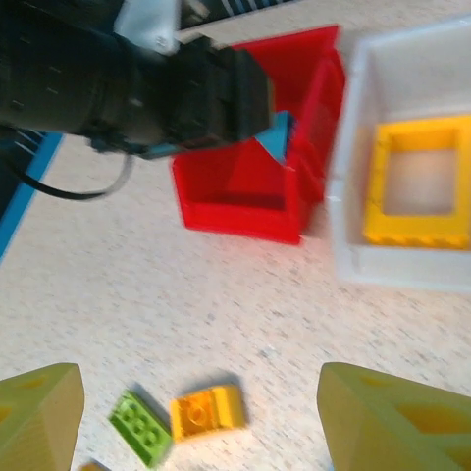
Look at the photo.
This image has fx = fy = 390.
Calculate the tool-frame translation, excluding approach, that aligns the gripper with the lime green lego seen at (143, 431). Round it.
4 cm to the left and 22 cm down
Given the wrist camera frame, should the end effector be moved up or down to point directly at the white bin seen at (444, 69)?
up
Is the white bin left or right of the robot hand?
right
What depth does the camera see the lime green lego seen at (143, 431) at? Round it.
around 33 cm
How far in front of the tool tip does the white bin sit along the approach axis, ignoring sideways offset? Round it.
around 25 cm
